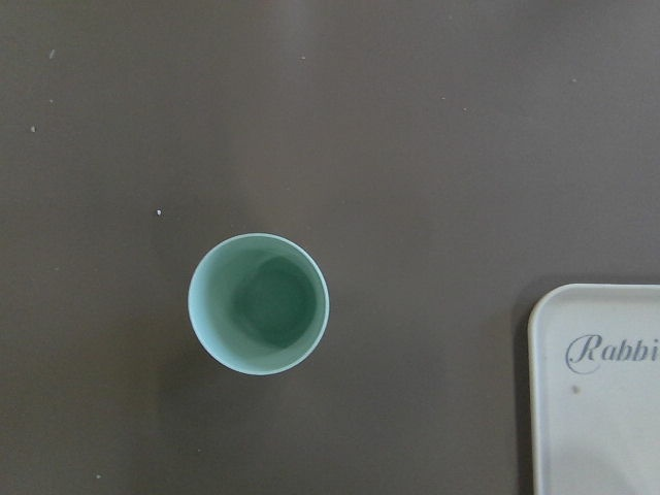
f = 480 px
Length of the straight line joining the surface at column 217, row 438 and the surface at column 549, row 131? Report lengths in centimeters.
30.3 cm
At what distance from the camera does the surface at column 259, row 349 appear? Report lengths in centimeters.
31.0 cm
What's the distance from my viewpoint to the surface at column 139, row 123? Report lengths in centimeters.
34.1 cm
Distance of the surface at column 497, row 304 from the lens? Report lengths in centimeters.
31.5 cm
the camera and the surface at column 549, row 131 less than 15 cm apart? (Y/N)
N
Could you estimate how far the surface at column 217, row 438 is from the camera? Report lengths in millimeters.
319 mm
